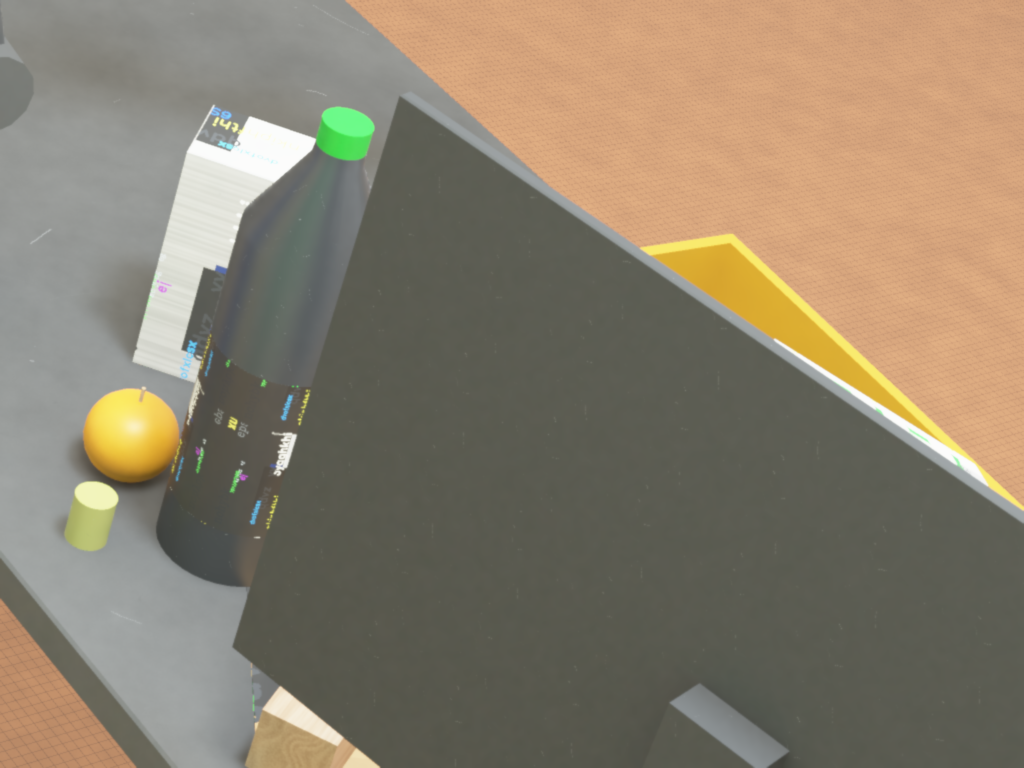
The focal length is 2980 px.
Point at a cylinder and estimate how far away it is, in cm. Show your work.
Position in the image: (91, 516)
Endpoints: (82, 549), (99, 483)
Apparent size = √((99 − 82)² + (549 − 483)²) = 68 px
Physical size ≈ 4.1 cm
Distance = focal length × physical size / apparent size = 2980 × 4.1 / 68 = 179.7 cm
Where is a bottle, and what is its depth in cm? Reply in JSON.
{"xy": [264, 355], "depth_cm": 172.8}
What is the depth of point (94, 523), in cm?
180.1
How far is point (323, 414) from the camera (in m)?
1.521
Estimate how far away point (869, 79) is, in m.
4.609
